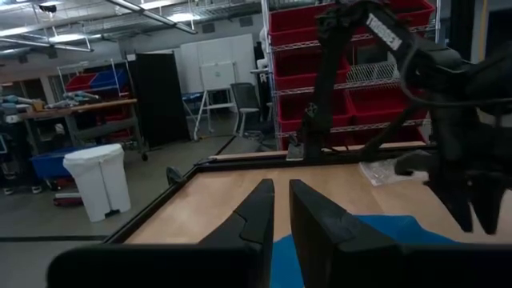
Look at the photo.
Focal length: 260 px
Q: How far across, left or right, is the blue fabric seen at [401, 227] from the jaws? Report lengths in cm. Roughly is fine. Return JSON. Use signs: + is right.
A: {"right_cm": 22}
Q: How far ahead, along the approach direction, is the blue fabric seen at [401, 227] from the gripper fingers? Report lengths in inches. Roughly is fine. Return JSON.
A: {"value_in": 10}
